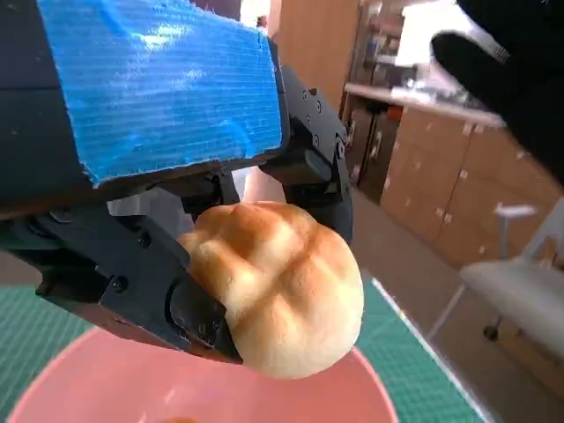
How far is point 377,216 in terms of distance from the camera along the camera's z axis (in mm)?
2713

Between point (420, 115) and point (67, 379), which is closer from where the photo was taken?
point (67, 379)

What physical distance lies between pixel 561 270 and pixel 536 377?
45.5 centimetres

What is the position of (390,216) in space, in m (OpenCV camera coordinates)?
(0.865, 0.021, 2.717)

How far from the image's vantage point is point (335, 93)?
3505 mm

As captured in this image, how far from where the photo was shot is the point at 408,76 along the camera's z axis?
2893 mm

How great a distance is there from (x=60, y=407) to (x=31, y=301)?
242 millimetres

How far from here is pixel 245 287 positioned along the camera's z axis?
4.47 inches

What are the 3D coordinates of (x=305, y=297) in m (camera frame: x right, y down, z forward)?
(0.008, 0.027, 0.112)

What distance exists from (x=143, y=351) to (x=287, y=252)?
0.565 feet

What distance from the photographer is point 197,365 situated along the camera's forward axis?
26.3 cm

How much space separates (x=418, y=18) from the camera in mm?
2807

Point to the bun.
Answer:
(277, 295)

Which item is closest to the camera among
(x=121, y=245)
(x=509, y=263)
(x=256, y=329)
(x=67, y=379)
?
(x=121, y=245)

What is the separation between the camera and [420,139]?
2.357 m

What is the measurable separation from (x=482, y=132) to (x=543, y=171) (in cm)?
41.0

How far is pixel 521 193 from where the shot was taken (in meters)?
1.674

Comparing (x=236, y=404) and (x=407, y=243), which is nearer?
(x=236, y=404)
